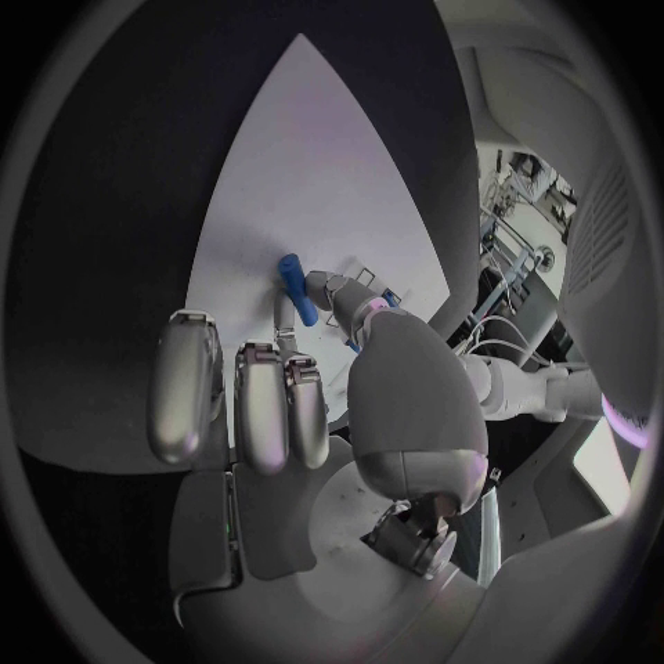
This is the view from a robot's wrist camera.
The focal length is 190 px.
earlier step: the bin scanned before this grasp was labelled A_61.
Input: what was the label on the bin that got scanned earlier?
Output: it was A_61
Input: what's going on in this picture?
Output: a grey robotic hand is reaching over a pale surface and holding a blue cylindrical object, with a cluttered room off to the right.
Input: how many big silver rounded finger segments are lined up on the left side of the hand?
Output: there are three of them.
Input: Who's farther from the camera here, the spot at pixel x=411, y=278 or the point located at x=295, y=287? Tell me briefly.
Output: The more distant is the spot at pixel x=411, y=278.
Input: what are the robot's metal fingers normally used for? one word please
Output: gripping
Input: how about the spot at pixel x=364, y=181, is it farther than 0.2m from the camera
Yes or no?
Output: No.
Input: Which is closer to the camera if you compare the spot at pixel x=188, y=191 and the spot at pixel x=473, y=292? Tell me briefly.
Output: I'd say the spot at pixel x=188, y=191.
